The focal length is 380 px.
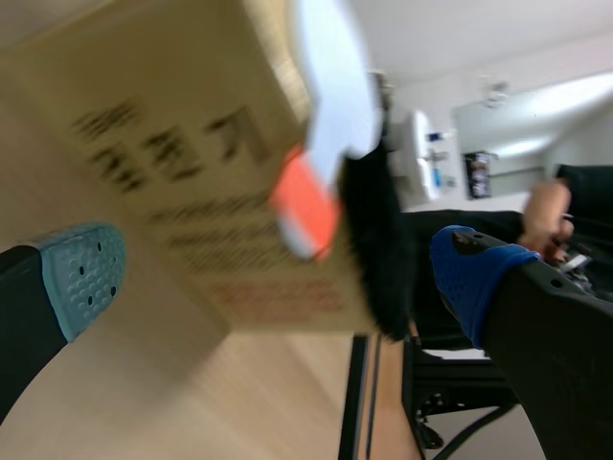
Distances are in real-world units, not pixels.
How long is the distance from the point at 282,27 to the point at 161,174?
72 mm

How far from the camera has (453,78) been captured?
2333 millimetres

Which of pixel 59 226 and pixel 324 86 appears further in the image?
pixel 59 226

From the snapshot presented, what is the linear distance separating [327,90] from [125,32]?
62 mm

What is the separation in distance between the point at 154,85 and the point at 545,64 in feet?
8.487

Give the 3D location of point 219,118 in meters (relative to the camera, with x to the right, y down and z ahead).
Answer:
(-0.030, -0.035, 0.120)

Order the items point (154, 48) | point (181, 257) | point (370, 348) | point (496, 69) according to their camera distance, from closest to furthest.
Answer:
point (154, 48)
point (181, 257)
point (370, 348)
point (496, 69)

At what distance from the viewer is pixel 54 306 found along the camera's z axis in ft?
0.272

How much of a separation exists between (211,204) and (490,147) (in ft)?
10.426

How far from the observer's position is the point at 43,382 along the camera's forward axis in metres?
0.139

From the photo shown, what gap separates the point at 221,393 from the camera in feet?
0.766

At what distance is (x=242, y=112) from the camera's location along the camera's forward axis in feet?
0.385

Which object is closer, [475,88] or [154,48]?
[154,48]

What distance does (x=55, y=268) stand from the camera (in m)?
0.083

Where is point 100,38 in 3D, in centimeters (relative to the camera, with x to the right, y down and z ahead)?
(-6.2, -5.5, 10.8)

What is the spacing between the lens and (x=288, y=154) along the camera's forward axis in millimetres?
126

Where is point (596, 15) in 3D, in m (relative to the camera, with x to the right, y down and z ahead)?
(1.367, -1.021, 1.785)

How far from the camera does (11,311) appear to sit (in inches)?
2.89

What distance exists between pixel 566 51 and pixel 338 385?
8.031 ft

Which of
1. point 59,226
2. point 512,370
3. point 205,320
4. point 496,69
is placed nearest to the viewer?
point 512,370

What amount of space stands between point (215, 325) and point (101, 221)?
94 mm

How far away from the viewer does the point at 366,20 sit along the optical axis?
5.496ft

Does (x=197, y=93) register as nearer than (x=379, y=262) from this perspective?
Yes
